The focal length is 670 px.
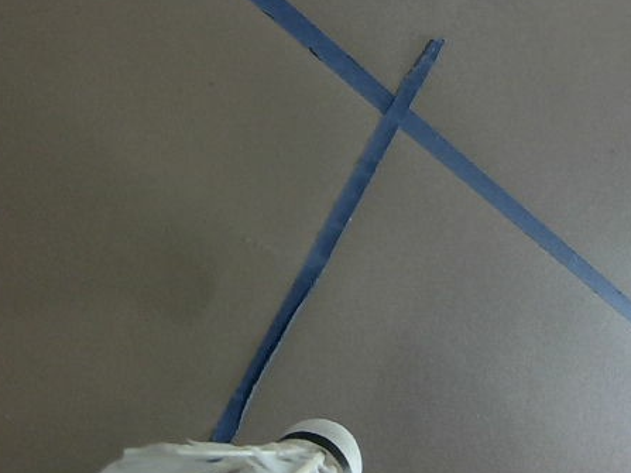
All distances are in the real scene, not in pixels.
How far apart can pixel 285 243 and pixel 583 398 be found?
21.1cm

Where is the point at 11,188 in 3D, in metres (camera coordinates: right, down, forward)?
(-0.099, -0.016, 0.215)

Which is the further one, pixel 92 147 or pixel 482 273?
pixel 482 273

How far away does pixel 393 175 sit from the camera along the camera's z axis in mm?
294

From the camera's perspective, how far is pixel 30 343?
0.223 m

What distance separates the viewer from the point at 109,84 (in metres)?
0.227

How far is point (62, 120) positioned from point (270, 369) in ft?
0.411

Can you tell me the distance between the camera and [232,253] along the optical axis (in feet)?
0.845

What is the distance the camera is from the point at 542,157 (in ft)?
1.120

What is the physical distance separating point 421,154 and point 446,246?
0.150ft

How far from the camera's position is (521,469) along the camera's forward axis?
1.161 ft

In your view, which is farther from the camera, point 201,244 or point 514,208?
point 514,208

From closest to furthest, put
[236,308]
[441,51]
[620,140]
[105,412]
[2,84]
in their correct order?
1. [2,84]
2. [105,412]
3. [236,308]
4. [441,51]
5. [620,140]

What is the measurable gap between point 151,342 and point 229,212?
2.23 inches

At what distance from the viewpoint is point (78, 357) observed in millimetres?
231

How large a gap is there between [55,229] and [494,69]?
213mm

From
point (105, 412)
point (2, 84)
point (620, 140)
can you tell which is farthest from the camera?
point (620, 140)

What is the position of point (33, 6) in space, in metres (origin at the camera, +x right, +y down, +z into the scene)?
(-0.092, -0.075, 0.212)

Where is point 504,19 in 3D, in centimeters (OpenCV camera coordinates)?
(9.1, -10.4, 31.9)

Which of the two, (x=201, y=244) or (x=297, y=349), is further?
(x=297, y=349)

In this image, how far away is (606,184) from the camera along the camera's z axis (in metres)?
0.369

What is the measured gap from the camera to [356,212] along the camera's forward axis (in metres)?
0.286
